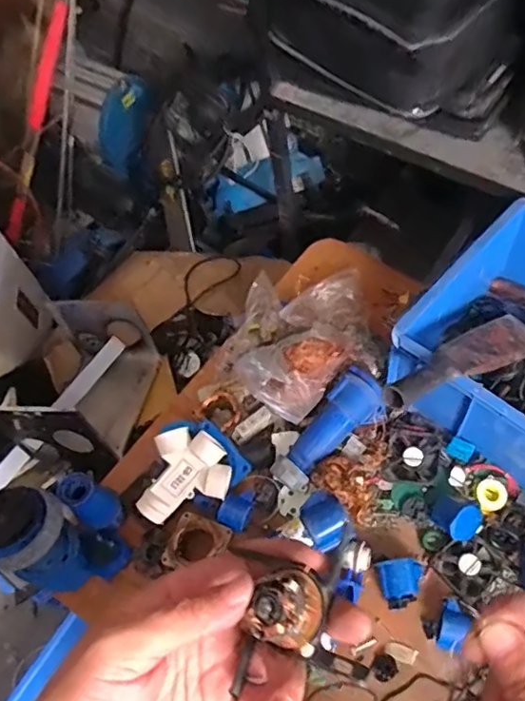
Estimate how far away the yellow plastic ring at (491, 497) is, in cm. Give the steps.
Endpoints: (492, 476), (492, 513)
Real size ≈ 5.7 cm
Apparent size = 513 - 476 = 37 px
Focal length ≈ 560 px
Depth = focal length · real size / apparent size = 560 · 5.7 / 37 = 86.3 cm
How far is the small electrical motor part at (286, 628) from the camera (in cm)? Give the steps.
Endpoints: (284, 565), (235, 699)
Real size ≈ 5.8 cm
Apparent size = √((284 - 235)² + (699 - 565)²) = 143 px
Depth = focal length · real size / apparent size = 560 · 5.8 / 143 = 22.7 cm
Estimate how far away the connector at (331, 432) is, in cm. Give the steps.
Endpoints: (376, 380), (285, 486)
Real size ≈ 21.2 cm
Apparent size = √((376 - 285)² + (486 - 380)²) = 140 px
Depth = focal length · real size / apparent size = 560 · 21.2 / 140 = 84.8 cm
